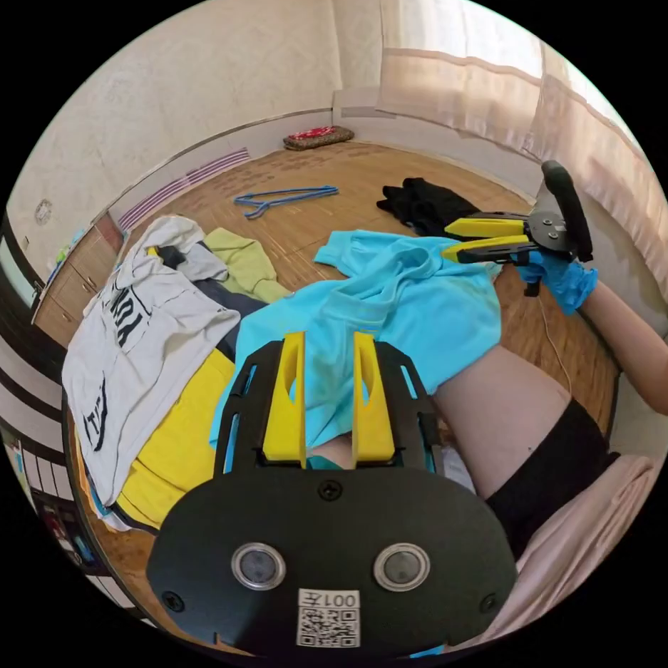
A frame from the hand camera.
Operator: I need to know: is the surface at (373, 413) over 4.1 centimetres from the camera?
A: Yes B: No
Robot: A
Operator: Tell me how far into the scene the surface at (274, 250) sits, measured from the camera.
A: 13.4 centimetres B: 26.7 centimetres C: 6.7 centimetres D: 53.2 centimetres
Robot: D
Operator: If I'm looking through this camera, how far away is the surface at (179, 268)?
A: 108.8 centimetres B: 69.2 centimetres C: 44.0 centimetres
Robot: C
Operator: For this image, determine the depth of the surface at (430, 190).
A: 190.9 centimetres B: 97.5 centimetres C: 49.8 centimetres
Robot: C
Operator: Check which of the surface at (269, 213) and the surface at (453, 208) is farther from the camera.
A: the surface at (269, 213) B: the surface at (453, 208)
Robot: A
